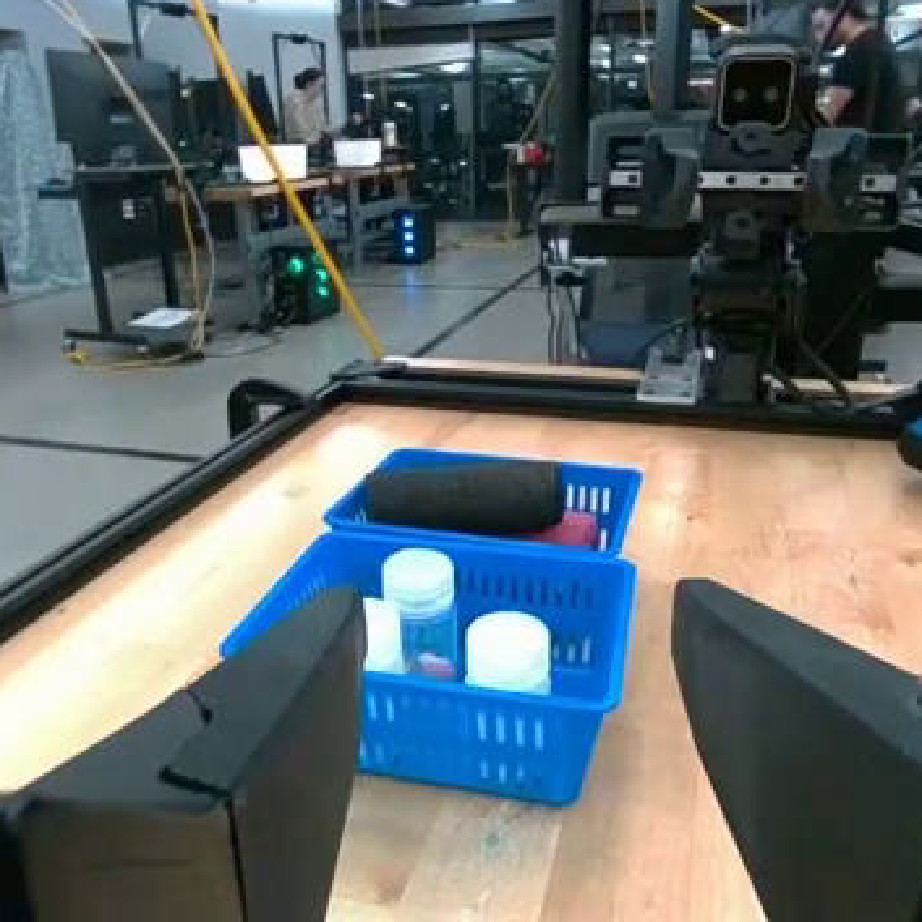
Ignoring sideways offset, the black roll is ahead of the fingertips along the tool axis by 31.5 centimeters.
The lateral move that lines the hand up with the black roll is 0.2 centimeters left.
